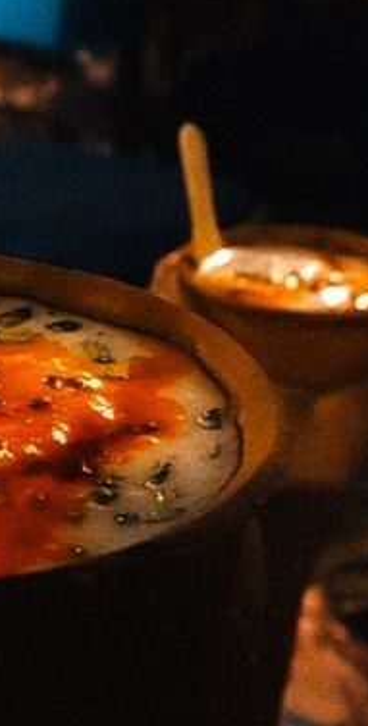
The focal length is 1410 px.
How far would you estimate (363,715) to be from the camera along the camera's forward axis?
2123 mm

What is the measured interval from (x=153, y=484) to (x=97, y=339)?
0.47 feet

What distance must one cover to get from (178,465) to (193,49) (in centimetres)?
379

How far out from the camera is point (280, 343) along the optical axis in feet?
3.08

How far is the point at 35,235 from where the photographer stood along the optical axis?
4.67 ft

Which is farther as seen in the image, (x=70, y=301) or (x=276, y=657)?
(x=276, y=657)

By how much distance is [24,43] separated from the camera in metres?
4.24

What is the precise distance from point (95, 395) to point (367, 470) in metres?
0.41

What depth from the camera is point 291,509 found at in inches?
36.7

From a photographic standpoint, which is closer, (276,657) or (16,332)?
(16,332)

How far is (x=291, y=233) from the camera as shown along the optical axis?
1272mm

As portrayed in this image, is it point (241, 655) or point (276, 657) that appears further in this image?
point (276, 657)

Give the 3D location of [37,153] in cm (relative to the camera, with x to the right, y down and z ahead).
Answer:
(-24, -34, 227)

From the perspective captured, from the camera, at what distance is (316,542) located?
38.8 inches

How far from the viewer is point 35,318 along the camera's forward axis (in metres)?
0.78

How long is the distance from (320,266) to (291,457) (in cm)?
37

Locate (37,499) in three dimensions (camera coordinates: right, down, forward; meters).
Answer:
(-0.06, 0.06, 0.62)

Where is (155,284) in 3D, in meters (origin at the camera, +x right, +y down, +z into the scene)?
(-0.02, -0.06, 1.05)

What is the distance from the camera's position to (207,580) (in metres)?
0.57

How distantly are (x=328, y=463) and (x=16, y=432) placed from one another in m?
0.33

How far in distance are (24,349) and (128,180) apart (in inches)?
49.4
